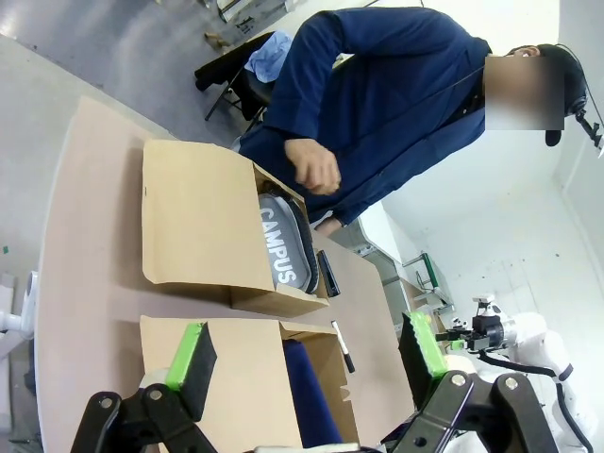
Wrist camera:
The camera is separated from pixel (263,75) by 2.14 metres.
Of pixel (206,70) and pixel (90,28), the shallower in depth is pixel (90,28).
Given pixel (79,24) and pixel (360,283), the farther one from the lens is pixel (79,24).
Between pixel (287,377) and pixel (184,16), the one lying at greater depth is pixel (184,16).
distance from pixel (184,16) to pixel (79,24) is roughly 1.26 metres
